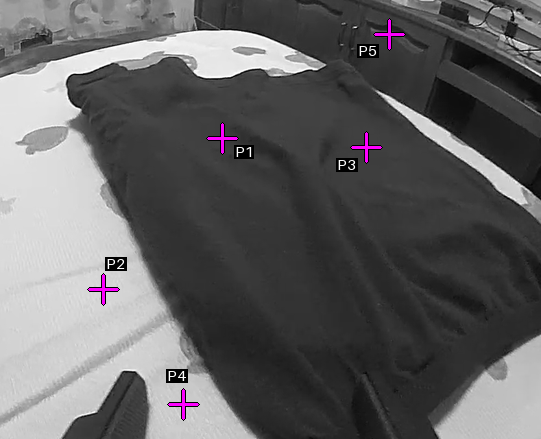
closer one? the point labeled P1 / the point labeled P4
The point labeled P4

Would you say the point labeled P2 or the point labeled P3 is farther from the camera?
The point labeled P3

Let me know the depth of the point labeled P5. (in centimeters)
Roughly 121.9 centimeters

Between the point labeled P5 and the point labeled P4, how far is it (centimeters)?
Roughly 137.5 centimeters

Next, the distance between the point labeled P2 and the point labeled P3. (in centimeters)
Roughly 17.0 centimeters

